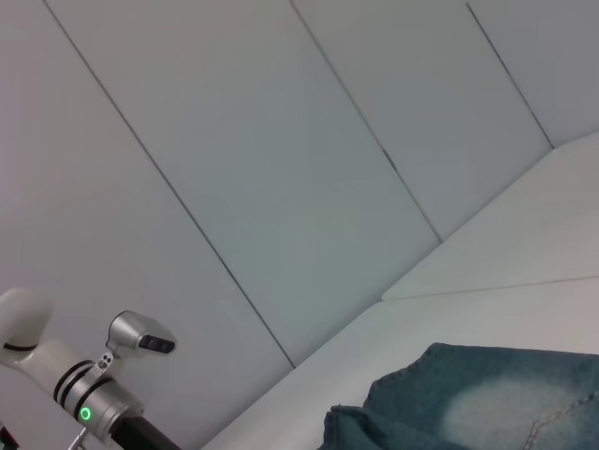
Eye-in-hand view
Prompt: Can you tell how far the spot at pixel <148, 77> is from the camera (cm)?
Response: 93.8 centimeters

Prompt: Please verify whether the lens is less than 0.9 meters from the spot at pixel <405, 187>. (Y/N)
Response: N

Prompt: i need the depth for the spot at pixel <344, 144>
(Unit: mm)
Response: 1063 millimeters

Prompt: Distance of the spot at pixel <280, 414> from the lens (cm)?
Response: 80.1 centimeters

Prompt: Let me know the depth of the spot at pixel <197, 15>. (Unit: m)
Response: 0.981 meters

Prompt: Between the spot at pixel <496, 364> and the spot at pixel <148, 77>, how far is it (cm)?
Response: 69.6 centimeters

